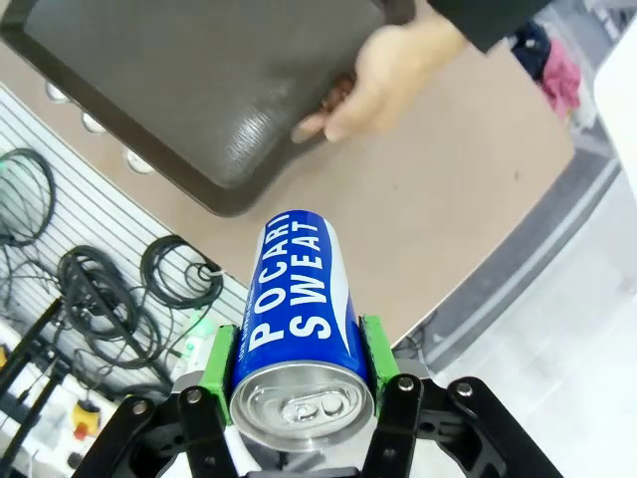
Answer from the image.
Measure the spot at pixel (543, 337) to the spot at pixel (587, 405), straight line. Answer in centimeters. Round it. The vector from the spot at pixel (543, 337) to the spot at pixel (587, 405) has a length of 44 cm.
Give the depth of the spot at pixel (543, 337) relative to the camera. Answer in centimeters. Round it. The z-distance from the camera to the spot at pixel (543, 337) is 137 cm.
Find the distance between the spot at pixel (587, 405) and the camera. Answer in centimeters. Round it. The estimated depth of the spot at pixel (587, 405) from the camera is 96 cm.
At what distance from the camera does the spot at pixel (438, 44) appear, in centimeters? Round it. In camera coordinates, the spot at pixel (438, 44) has a depth of 26 cm.
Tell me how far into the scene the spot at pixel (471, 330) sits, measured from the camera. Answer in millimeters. The distance between the lens and the spot at pixel (471, 330) is 1795 mm.
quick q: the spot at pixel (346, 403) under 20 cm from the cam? Yes.
